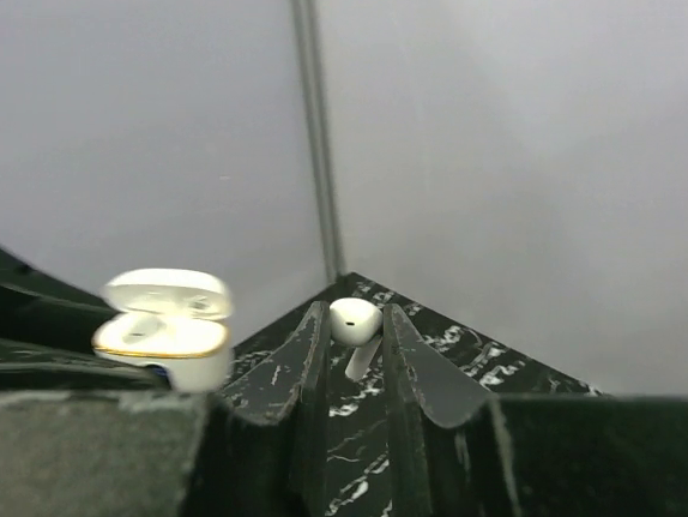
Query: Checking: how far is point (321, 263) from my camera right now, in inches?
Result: 38.2 inches
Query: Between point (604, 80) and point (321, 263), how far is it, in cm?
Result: 61.6 centimetres
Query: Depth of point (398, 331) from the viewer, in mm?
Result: 116 millimetres
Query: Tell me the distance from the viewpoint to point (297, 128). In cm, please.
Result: 81.5 centimetres
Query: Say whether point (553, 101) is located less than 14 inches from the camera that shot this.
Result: No
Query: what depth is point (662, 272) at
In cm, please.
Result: 53.1 centimetres
